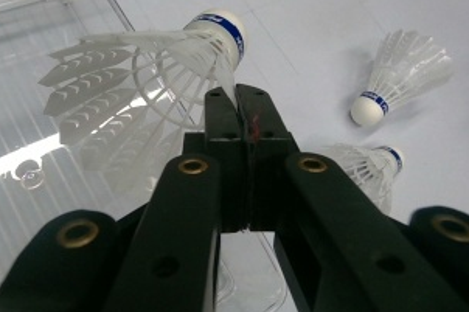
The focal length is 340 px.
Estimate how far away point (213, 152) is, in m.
0.09
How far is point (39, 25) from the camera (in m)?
0.24
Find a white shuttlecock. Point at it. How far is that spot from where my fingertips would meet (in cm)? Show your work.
Where the fingertips would meet: pixel (231, 120), depth ≈ 10.8 cm
White shuttlecock: pixel (410, 70), depth ≈ 26.6 cm
Forward = object depth − fingertip depth = 26.6 − 10.8 = 15.8 cm
Right of the fingertips ≈ 14.9 cm
Down from the fingertips ≈ -4.7 cm
Distance = √(forward² + right² + down²) = √(15.8² + 14.9² + (-4.7)²) = 22.2 cm
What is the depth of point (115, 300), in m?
0.05
